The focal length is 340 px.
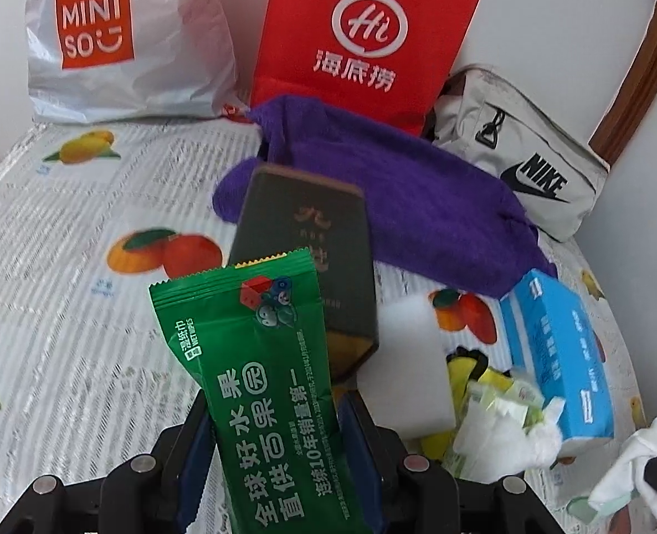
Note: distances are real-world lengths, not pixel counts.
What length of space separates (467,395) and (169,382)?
0.564ft

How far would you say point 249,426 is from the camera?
0.317ft

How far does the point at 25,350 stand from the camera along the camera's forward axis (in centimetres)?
14.0

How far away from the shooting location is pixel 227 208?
0.253 meters

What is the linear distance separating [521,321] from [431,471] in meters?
0.253

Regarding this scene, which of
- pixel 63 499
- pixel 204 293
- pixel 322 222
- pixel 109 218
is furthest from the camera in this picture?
pixel 109 218

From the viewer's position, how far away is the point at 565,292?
26.9cm

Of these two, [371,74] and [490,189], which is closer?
[371,74]

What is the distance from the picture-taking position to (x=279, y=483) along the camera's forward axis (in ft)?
0.309

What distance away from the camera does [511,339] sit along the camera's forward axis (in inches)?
11.07

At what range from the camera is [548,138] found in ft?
1.359

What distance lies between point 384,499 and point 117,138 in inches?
14.79

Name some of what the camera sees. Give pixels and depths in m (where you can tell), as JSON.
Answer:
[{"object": "dark tin box", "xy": [344, 273], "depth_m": 0.176}, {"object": "fruit-print tablecloth", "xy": [24, 316], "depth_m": 0.152}, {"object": "red paper bag", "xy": [362, 32], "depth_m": 0.324}, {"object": "Nike pouch", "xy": [522, 166], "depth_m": 0.427}, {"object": "purple towel", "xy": [400, 211], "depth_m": 0.338}, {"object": "Miniso bag", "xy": [119, 26]}]

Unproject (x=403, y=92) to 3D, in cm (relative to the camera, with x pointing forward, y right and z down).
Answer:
(38.2, 9.9, -21.9)

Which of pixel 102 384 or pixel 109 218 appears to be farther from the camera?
pixel 109 218

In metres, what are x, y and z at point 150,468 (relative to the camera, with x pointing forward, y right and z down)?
(0.064, -0.042, 0.048)

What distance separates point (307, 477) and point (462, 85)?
518 mm

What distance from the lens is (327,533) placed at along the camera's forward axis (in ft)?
0.302
